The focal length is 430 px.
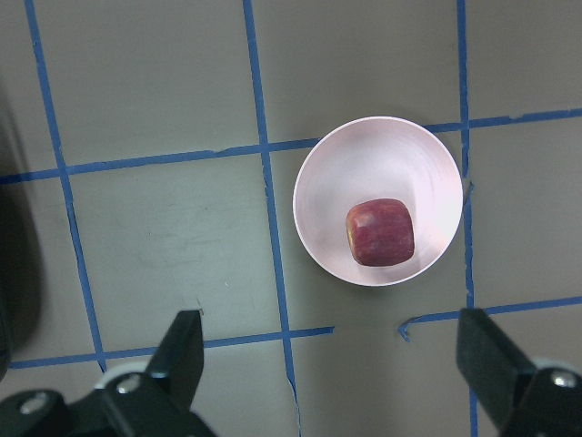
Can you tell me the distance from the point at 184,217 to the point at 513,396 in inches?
18.33

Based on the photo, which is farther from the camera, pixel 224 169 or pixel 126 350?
pixel 126 350

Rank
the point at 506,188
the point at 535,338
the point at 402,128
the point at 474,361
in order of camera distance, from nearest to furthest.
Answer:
the point at 474,361, the point at 402,128, the point at 506,188, the point at 535,338

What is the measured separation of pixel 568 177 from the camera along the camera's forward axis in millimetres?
518

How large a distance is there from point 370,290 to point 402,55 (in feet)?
0.927

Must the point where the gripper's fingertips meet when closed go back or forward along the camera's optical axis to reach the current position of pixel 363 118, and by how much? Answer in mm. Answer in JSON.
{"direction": "forward", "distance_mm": 310}

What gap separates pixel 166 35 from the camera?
1.552ft

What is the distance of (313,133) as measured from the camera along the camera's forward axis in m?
0.498

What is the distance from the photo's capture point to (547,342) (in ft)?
1.829

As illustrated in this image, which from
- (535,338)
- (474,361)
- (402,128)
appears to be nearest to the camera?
(474,361)

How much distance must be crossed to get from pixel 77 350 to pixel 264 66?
1.375 ft

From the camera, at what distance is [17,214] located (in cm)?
50.3

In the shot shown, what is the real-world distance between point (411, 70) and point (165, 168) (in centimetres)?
30.7

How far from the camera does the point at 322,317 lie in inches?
21.26

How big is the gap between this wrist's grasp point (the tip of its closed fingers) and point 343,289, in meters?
0.382

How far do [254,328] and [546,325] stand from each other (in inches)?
14.97

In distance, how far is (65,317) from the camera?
52.9cm

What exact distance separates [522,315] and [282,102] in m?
0.407

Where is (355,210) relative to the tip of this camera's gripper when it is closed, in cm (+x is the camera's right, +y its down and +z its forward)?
(5.1, -4.5, 30.9)

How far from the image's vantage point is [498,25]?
48.3cm

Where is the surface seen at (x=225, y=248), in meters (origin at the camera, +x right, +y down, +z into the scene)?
(-0.088, 0.039, 0.520)

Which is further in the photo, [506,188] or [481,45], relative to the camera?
[506,188]

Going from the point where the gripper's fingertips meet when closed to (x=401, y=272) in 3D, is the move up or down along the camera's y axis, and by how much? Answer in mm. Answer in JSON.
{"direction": "down", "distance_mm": 28}

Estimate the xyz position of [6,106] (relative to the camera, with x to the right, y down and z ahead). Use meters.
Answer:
(-0.331, -0.126, 0.481)

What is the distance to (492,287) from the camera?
0.540m

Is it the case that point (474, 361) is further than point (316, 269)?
No

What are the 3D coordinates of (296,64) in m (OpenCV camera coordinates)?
(-0.003, -0.173, 0.483)
